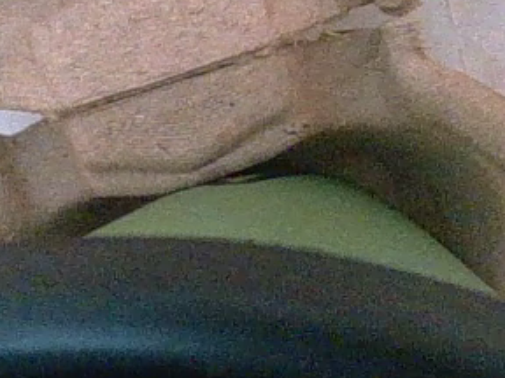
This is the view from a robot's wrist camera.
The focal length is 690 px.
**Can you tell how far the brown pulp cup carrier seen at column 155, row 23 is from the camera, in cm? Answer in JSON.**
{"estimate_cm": 9.5}

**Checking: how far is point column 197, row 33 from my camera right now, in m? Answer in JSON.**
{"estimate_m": 0.095}

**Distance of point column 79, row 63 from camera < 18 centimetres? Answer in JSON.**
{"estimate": true}

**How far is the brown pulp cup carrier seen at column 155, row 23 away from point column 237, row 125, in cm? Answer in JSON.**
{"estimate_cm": 1.8}

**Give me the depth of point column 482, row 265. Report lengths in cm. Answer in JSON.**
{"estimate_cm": 11.1}

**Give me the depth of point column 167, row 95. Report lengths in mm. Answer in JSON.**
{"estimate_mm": 96}

